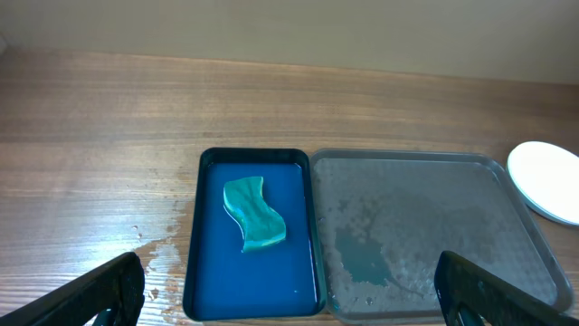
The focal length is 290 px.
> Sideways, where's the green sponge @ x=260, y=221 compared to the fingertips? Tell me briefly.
Maybe 4.5 centimetres to the left.
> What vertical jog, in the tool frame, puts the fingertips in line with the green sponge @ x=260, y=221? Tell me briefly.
It's 20.5 centimetres down.
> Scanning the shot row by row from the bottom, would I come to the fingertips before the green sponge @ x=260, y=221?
Yes.
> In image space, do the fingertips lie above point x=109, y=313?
Yes.
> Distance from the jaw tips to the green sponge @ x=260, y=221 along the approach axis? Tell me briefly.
The green sponge @ x=260, y=221 is 29.4 centimetres ahead.
